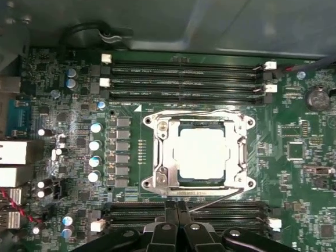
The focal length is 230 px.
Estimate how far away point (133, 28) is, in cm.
17.7
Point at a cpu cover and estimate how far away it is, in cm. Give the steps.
Pixel: (166, 151)
Edge pixels: (153, 153), (246, 152)
Span in the image = sqrt((246 - 153)^2 + (153 - 152)^2) = 93 px
True span ≈ 8.3 cm
Distance from the camera = focal length * true span / span in the image = 230 * 8.3 / 93 = 20.5 cm
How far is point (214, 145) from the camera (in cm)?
20.0
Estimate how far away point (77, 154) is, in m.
0.20
